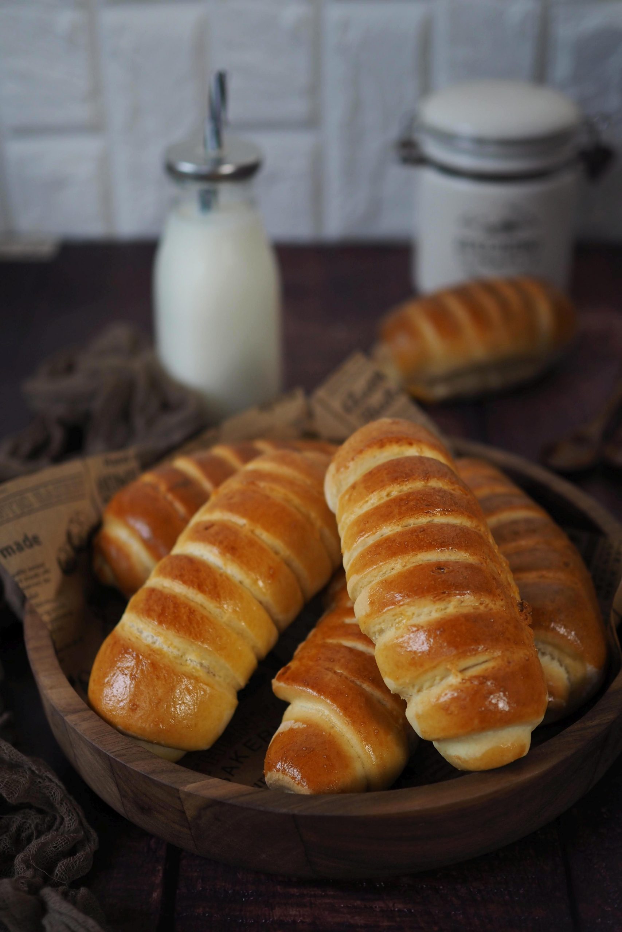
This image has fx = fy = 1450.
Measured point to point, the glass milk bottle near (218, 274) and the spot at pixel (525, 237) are 0.225 m apart.
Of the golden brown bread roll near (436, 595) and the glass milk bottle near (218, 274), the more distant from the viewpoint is the glass milk bottle.
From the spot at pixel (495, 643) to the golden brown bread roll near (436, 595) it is 0.027 m.
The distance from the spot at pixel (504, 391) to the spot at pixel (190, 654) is 0.344 m.
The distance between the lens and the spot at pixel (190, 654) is 0.562 m.
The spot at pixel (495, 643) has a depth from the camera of 0.526 m.
